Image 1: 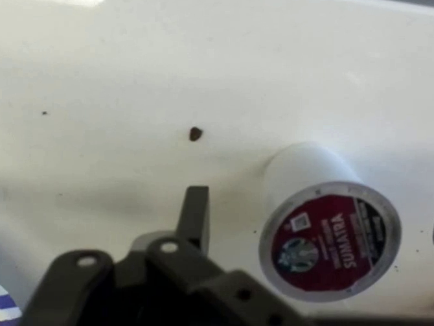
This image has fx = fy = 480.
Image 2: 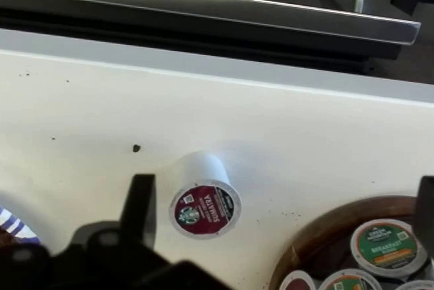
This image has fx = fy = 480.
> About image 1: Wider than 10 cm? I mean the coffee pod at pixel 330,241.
no
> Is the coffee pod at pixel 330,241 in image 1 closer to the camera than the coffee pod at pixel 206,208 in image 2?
yes
